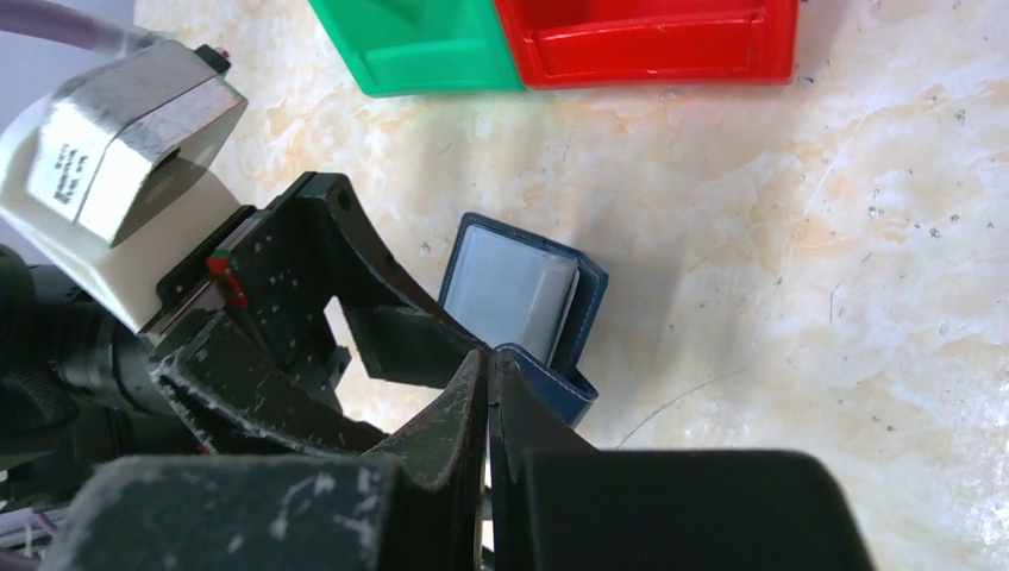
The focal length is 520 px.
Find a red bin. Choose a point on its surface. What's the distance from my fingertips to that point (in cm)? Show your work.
Where the fingertips would meet: pixel (491, 360), depth ~ 14.9 cm
Red bin: pixel (587, 42), depth ~ 22.0 cm
Ahead = object depth - fingertip depth = 22.0 - 14.9 = 7.1 cm
Right of the fingertips ~ 3.9 cm
Down from the fingertips ~ -12.6 cm
Straight-line distance = sqrt(ahead**2 + right**2 + down**2) = sqrt(7.1**2 + 3.9**2 + (-12.6)**2) = 15.0 cm
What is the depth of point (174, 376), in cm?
13.0
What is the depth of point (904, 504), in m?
0.194
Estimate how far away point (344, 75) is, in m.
0.379
